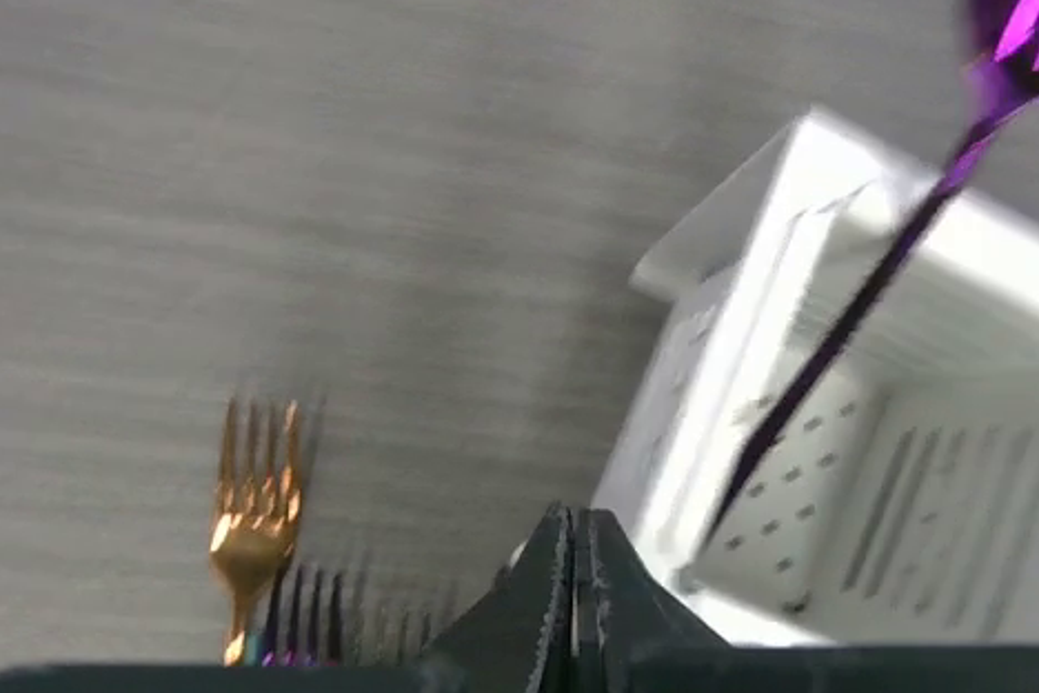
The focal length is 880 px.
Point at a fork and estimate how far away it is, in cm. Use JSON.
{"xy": [256, 489], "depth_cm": 25.8}
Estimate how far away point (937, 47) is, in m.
0.312
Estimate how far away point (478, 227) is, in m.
0.276
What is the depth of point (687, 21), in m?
0.293
